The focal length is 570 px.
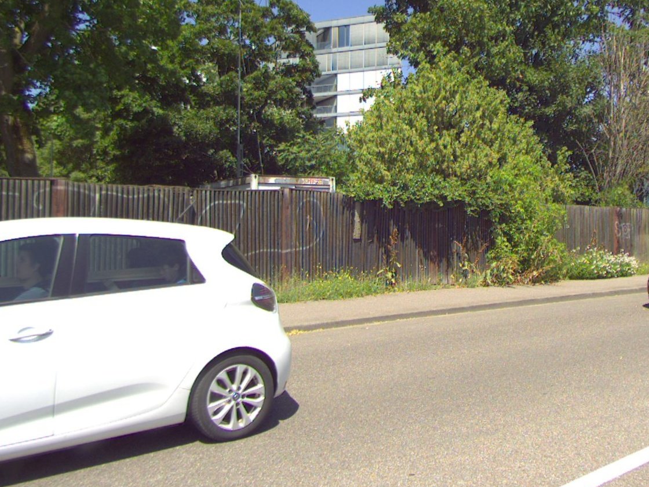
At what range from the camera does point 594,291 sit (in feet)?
41.7

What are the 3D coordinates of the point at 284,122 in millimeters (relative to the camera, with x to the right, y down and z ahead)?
(-2494, -7273, 35528)

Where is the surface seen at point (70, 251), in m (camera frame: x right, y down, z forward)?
(-1.59, 0.04, 3.71)

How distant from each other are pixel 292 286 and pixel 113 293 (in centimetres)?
154

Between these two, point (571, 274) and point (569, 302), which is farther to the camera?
point (571, 274)

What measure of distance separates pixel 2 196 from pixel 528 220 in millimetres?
11321

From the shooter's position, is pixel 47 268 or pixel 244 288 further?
pixel 244 288

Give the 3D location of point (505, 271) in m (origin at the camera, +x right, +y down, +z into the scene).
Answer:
(4.52, 0.66, 14.08)

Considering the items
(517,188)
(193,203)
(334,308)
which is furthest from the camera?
(517,188)

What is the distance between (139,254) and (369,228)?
8.40 metres

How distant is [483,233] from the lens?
14.5m

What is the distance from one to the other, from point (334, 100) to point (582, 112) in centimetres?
6147

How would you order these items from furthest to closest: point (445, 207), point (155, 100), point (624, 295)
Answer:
point (155, 100) → point (445, 207) → point (624, 295)

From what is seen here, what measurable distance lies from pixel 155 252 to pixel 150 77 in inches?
1090

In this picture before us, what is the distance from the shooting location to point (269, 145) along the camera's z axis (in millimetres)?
34899

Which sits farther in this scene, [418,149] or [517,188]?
[418,149]

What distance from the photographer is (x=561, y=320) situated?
8.72 m

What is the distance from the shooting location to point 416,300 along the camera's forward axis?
10.4m

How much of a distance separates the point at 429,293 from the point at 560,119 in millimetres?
16826

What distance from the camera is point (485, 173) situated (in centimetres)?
1771

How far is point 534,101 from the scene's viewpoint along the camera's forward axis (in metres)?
21.4

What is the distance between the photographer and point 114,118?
2719cm

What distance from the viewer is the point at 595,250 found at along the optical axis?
16620 millimetres
